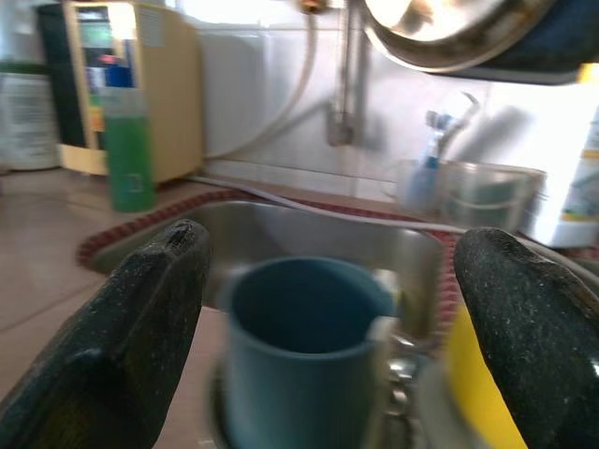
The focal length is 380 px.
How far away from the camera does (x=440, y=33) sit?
1.589ft

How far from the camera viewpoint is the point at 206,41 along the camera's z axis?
27.00 inches

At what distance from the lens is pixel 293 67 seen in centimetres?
64.2

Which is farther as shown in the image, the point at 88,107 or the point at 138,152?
the point at 88,107

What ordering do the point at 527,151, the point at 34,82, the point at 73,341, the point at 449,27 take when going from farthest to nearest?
1. the point at 34,82
2. the point at 527,151
3. the point at 449,27
4. the point at 73,341

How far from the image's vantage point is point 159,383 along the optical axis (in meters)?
0.070

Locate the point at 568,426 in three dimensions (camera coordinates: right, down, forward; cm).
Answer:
(4.4, 3.4, 6.0)

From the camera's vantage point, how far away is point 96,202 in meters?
0.566

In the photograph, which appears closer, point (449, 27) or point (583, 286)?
point (583, 286)

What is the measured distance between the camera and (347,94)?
60.4 cm

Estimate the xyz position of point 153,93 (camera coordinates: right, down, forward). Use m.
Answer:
(-0.223, -0.194, 0.573)

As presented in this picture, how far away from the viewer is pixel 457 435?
0.174 metres

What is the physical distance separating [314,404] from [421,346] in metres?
0.120

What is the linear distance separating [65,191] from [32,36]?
0.296m

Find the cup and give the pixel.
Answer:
[304,345]

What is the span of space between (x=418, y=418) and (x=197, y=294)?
0.153 meters

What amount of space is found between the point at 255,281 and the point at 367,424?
0.081m

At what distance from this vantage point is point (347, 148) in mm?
651
